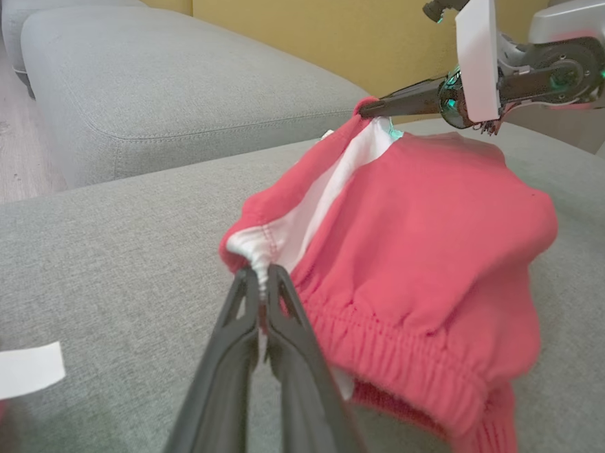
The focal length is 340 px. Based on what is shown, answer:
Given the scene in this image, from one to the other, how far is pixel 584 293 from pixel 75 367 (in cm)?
29.0

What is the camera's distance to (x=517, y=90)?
26.0cm

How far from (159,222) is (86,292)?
0.07 m

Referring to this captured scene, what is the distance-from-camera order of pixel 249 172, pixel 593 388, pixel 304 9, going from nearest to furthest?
pixel 593 388, pixel 249 172, pixel 304 9

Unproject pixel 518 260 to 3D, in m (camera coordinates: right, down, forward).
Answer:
(0.096, 0.016, 0.161)

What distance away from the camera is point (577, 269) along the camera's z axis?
0.25 m

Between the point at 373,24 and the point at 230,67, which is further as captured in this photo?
the point at 373,24

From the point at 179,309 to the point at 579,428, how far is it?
188 millimetres

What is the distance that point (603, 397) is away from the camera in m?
0.17

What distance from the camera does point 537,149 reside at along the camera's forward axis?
0.49 meters

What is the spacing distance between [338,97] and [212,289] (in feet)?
1.80

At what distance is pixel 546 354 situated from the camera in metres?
0.18

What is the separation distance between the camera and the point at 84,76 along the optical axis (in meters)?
0.53

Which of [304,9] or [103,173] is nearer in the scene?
[103,173]

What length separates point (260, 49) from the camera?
786mm

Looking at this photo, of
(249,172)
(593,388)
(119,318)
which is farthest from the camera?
(249,172)

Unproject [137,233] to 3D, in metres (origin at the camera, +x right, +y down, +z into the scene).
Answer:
(-0.103, 0.004, 0.201)

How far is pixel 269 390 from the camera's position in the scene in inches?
5.18

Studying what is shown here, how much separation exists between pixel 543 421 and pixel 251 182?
0.23 metres

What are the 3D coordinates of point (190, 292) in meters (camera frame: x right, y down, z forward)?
(-0.058, 0.034, 0.166)

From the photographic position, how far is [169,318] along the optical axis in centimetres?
15.2

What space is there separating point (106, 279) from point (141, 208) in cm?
7.3

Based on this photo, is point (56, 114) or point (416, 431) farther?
point (56, 114)
